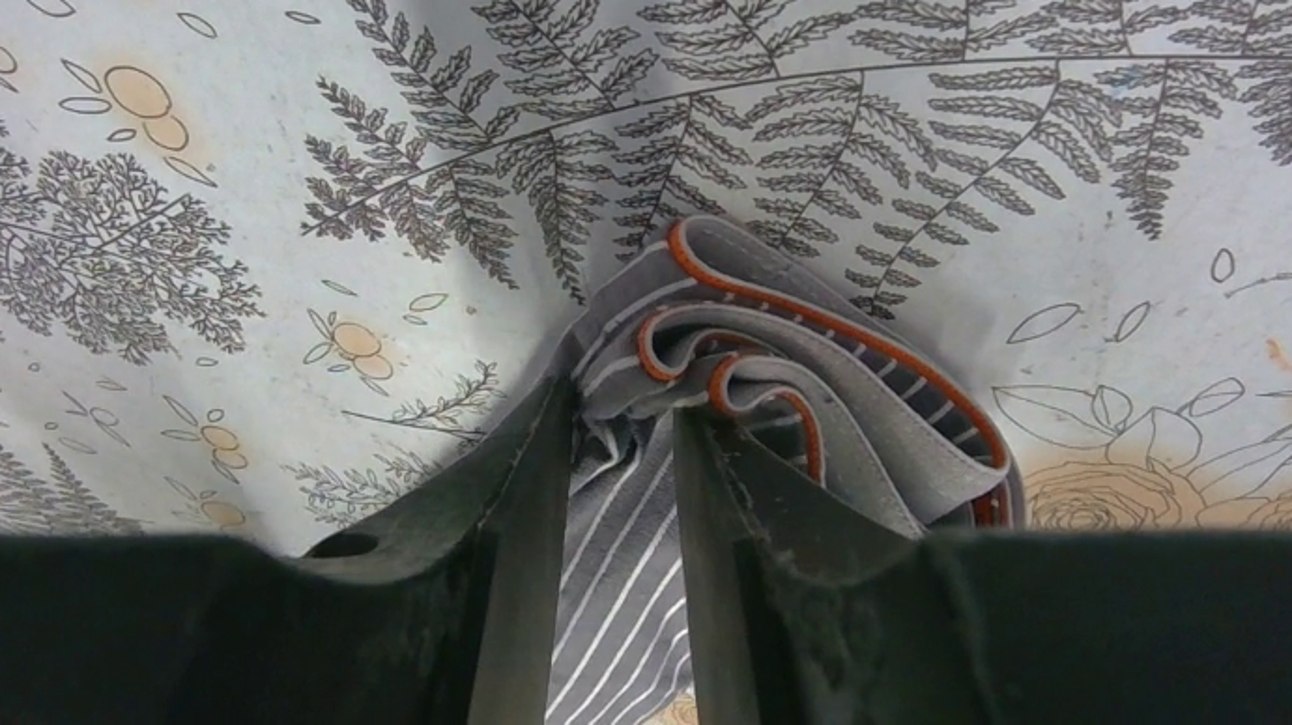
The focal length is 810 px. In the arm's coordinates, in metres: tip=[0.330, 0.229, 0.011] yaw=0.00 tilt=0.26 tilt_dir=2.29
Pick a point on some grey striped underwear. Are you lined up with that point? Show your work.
Grey striped underwear: pixel (713, 331)
Going straight down, the gripper lands at: (620, 385)
Gap right in the picture ≈ 0.016 m
Gap up in the picture ≈ 0.015 m
Picture right, in the arm's axes = (cos(yaw), sin(yaw)) = (cos(0.00), sin(0.00)) = (1.000, 0.000)
Picture up, in the arm's axes = (-sin(yaw), cos(yaw)) = (0.000, 1.000)
Move = gap right × picture right + gap up × picture up = 0.016 × (1.000, 0.000) + 0.015 × (0.000, 1.000) = (0.016, 0.015) m
Target = tip + move = (0.330, 0.229) + (0.016, 0.015) = (0.346, 0.244) m
Distance to move = √(0.016² + 0.015²) = 0.022 m
Lined up (within 0.02 m)? 0.022 ≥ 0.02, so no
